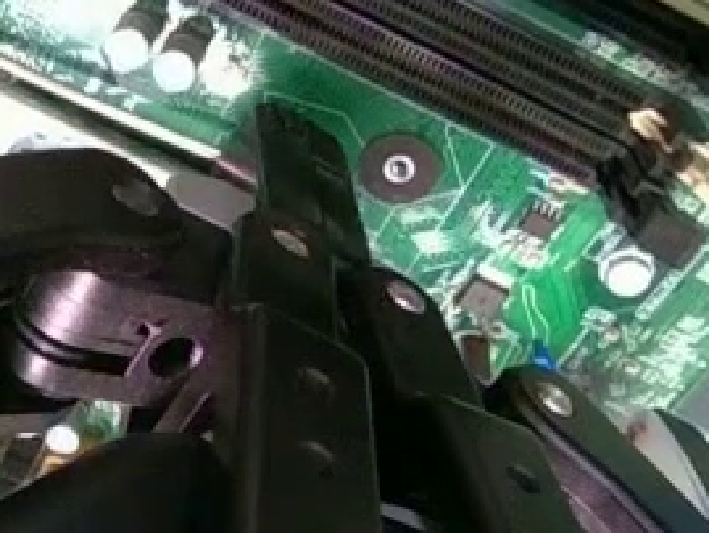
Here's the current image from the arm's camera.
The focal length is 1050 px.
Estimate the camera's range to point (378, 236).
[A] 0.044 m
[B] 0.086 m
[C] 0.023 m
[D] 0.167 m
D
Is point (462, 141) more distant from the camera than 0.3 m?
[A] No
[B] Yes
A
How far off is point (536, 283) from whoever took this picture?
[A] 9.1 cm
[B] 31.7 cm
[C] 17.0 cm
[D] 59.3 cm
C
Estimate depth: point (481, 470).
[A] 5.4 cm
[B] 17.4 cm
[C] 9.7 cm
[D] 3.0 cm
C
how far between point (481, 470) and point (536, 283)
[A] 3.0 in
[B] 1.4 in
A
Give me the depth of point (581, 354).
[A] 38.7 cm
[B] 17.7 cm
B
